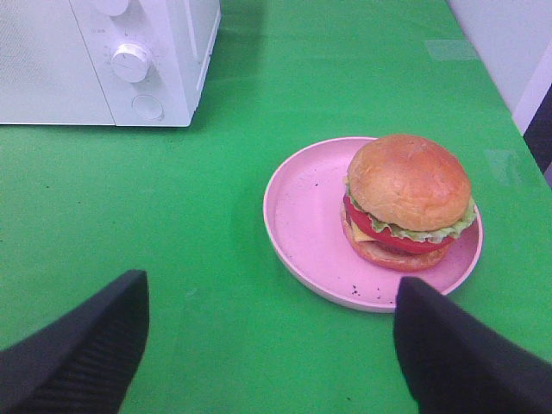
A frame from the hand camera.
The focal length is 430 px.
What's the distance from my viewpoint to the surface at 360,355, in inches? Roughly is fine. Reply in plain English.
The camera sees the surface at 360,355 at a depth of 14 inches.
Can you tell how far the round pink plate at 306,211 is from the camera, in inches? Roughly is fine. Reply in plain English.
From where the picture was taken, the round pink plate at 306,211 is about 18 inches away.
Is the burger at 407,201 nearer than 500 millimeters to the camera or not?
Yes
